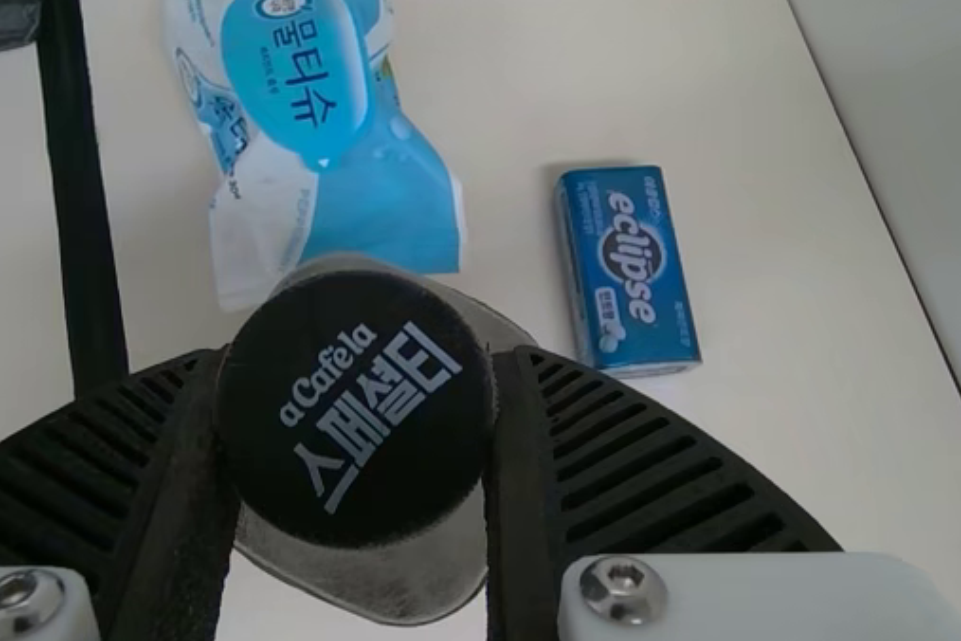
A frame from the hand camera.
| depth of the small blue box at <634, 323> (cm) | 26.3 |
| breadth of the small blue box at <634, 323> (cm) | 4.0 |
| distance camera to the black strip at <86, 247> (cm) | 28.1 |
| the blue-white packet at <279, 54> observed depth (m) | 0.233 |
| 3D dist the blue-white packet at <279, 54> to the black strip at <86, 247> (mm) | 111 |
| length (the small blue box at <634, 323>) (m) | 0.079 |
